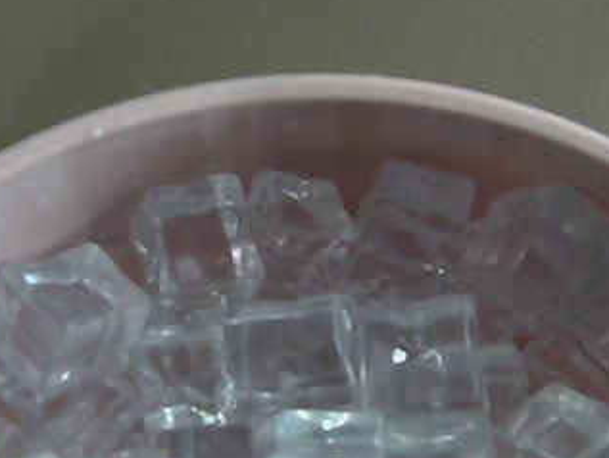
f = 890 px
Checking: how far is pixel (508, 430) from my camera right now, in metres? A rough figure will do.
About 0.17 metres from the camera.
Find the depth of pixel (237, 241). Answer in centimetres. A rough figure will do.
18 centimetres, roughly.
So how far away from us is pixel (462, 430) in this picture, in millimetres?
Estimated at 172 millimetres.
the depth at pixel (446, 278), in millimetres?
Looks like 174 millimetres.
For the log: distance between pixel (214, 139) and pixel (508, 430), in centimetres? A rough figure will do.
Around 8 centimetres, point to point.
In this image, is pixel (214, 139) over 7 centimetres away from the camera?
Yes
